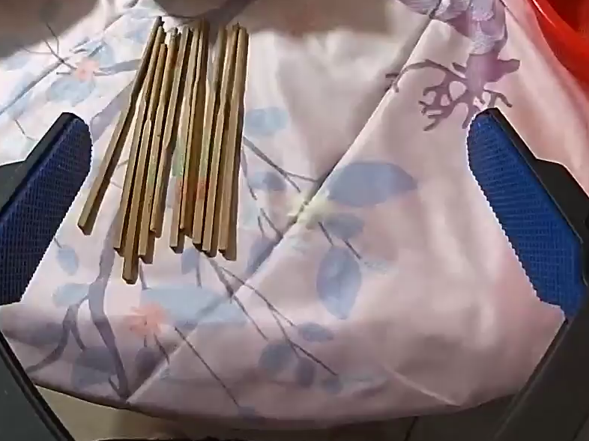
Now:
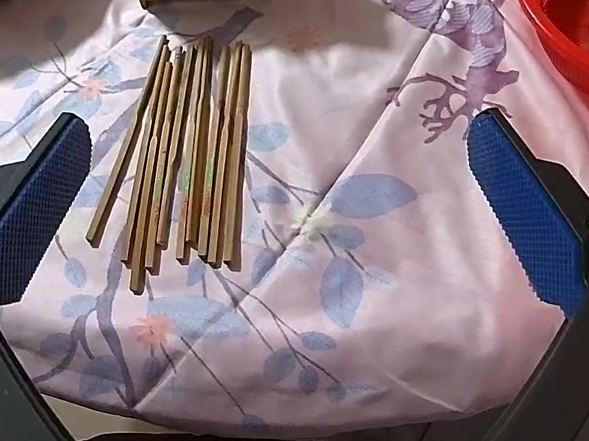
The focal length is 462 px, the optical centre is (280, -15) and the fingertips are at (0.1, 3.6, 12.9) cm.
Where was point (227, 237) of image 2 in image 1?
[223, 225]
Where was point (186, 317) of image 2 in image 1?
[180, 306]
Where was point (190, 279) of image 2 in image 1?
[184, 268]
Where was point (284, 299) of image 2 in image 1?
[280, 289]
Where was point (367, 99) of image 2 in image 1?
[366, 85]
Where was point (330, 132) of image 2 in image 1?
[328, 117]
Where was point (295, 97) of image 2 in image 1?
[293, 82]
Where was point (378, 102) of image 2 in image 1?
[377, 88]
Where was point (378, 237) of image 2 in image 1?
[376, 226]
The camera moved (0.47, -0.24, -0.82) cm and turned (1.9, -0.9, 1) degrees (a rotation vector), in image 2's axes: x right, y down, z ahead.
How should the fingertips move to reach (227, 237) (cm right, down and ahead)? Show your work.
Match in image 1: (223, 225)
Lens distortion: too large to triangulate
Depth by eye ≈ 28.3 cm
Right of the camera ≈ -3.6 cm
Down from the camera ≈ 17.4 cm
Offset = (right, down, depth) − fingertips = (-3.6, 17.4, 28.3) − (0.1, 3.6, 12.9) = (-3.7, 13.8, 15.4) cm
Is that point where the fingertips would close? no
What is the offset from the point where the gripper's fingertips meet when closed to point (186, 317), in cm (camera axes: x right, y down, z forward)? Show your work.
Match in image 1: (180, 306)
Lens distortion: too large to triangulate
Depth by eye ≈ 23.6 cm
Right of the camera ≈ -6.0 cm
Down from the camera ≈ 21.4 cm
Offset = (right, down, depth) − fingertips = (-6.0, 21.4, 23.6) − (0.1, 3.6, 12.9) = (-6.1, 17.8, 10.7) cm
Is that point where the fingertips would close? no
